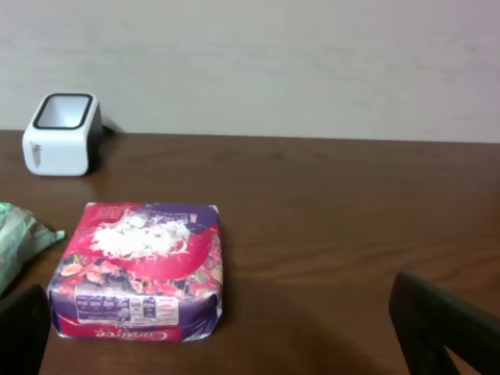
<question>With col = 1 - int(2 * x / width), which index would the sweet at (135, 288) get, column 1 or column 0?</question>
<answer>column 1</answer>
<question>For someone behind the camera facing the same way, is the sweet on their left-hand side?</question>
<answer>yes</answer>
